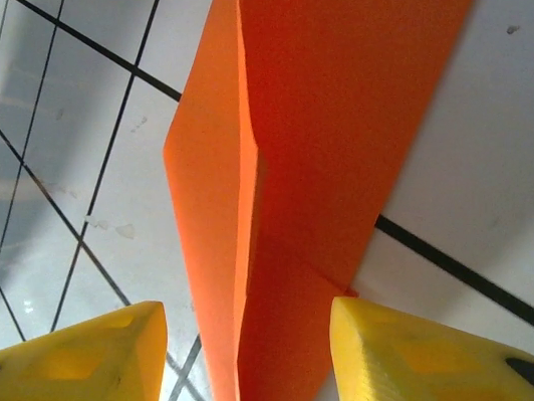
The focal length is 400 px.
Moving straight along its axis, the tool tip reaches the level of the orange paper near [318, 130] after 4 cm.
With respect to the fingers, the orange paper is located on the right.
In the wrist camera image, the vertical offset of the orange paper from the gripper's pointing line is 3 cm up.
